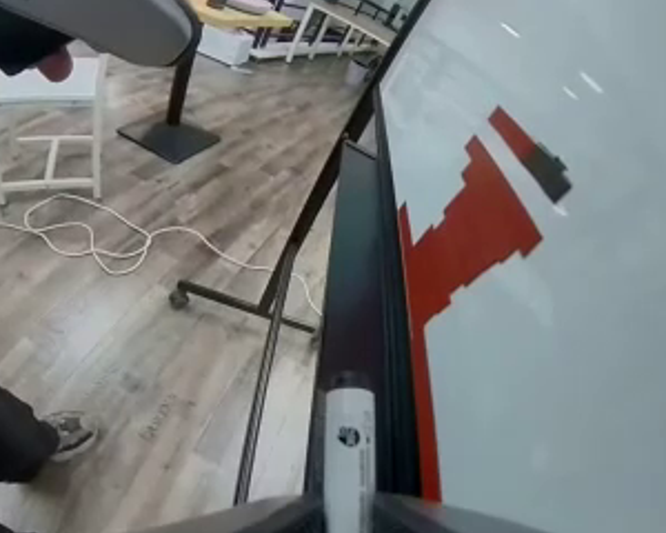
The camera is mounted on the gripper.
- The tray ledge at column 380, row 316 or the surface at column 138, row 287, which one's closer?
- The tray ledge at column 380, row 316
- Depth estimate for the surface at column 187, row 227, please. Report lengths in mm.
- ~1377 mm
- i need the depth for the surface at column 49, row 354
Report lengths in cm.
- ~81.5 cm
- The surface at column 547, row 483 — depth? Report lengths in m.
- ~0.069 m
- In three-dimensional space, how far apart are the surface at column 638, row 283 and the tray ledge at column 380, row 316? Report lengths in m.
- ~0.126 m
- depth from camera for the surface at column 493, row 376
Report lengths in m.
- ~0.106 m
